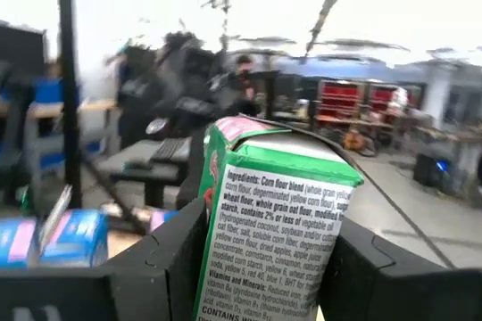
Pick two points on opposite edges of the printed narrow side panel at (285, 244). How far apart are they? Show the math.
Real span ≈ 3.3 cm
Opposite edges: (209, 229), (329, 253)
Span in pixels = √((329 - 209)² + (253 - 229)²) = 122 px
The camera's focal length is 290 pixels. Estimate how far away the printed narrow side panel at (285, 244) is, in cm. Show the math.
Depth = focal length · real span / span in pixels = 290 · 3.3 / 122 = 7.8 cm
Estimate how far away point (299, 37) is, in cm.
421.3
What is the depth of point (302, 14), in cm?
391.8
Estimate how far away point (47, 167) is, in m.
2.465
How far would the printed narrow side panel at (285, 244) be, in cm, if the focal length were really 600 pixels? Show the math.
Depth = focal length · real span / span in pixels = 600 · 3.3 / 122 = 16.2 cm
